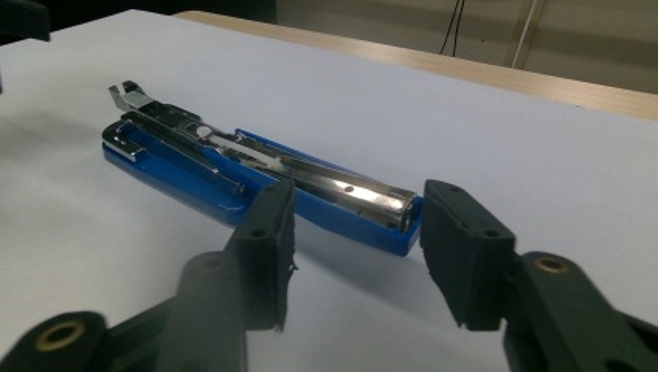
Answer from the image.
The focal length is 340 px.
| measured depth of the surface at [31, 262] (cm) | 16 |
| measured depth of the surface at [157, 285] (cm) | 15 |
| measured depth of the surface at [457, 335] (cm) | 13 |
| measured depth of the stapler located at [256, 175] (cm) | 16 |
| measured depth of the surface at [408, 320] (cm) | 13 |
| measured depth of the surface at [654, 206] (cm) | 17 |
